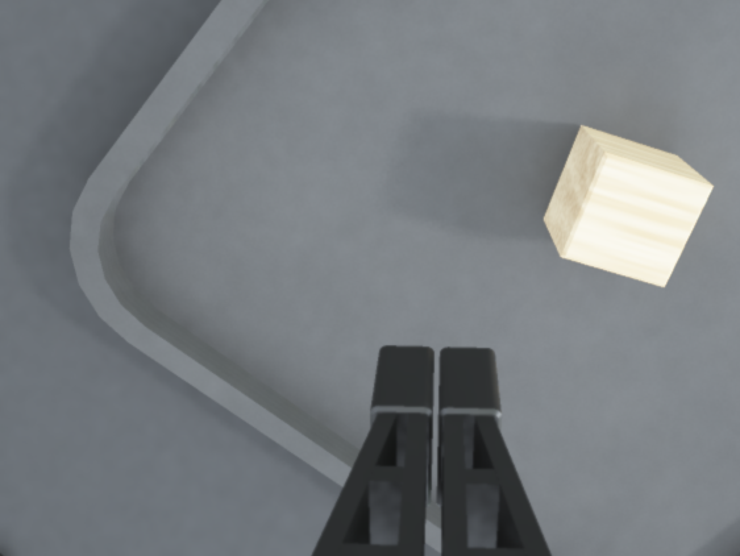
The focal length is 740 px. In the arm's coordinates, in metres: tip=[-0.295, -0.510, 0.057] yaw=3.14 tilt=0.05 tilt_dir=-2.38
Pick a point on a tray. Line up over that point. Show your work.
Tray: pixel (439, 185)
Where the gripper would land: (426, 192)
Error right in the picture ≈ 0.004 m
Error up in the picture ≈ 0.002 m
Picture right, in the arm's axes = (cos(yaw), sin(yaw)) = (cos(3.14), sin(3.14)) = (-1.000, 0.002)
Picture up, in the arm's axes = (-sin(yaw), cos(yaw)) = (-0.002, -1.000)
Move = error right × picture right + error up × picture up = 0.004 × (-1.000, 0.002) + 0.002 × (-0.002, -1.000) = (-0.004, -0.002) m
New position = tip + move = (-0.295, -0.510) + (-0.004, -0.002) = (-0.299, -0.512) m
Distance to move = √((-0.004)² + (-0.002)²) = 0.004 m
Lined up before moving (within 0.02 m)? 0.004 < 0.02, so yes
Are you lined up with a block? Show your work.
Block: pixel (624, 206)
Where the gripper would land: (426, 192)
Error right in the picture ≈ 0.047 m
Error up in the picture ≈ 0.006 m
Picture right, in the arm's axes = (cos(yaw), sin(yaw)) = (cos(3.14), sin(3.14)) = (-1.000, 0.002)
Picture up, in the arm's axes = (-sin(yaw), cos(yaw)) = (-0.002, -1.000)
Move = error right × picture right + error up × picture up = 0.047 × (-1.000, 0.002) + 0.006 × (-0.002, -1.000) = (-0.047, -0.006) m
New position = tip + move = (-0.295, -0.510) + (-0.047, -0.006) = (-0.342, -0.516) m
Distance to move = √((-0.047)² + (-0.006)²) = 0.047 m
Lined up (within 0.02 m)? 0.047 ≥ 0.02, so no
